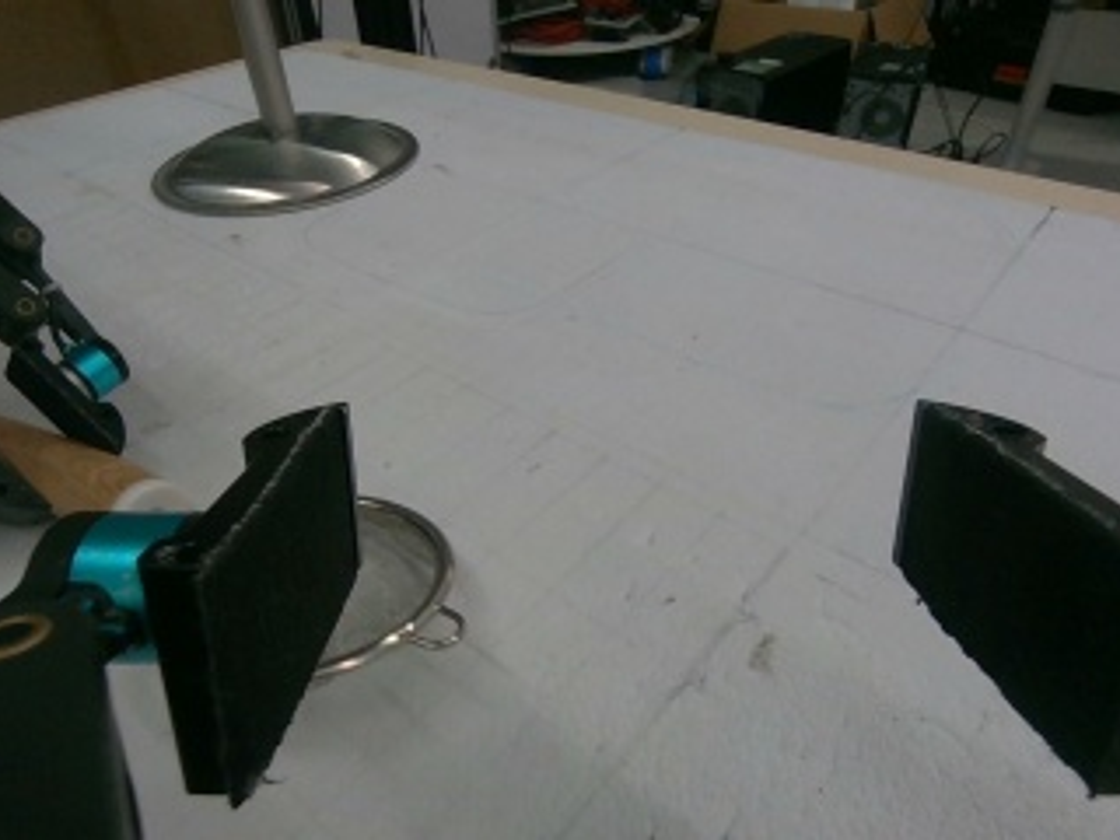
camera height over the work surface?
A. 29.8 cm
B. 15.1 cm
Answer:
B
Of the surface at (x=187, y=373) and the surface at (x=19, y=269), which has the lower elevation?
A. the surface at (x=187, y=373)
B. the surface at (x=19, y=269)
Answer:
A
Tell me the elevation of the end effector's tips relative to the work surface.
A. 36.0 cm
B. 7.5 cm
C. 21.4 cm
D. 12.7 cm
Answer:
B
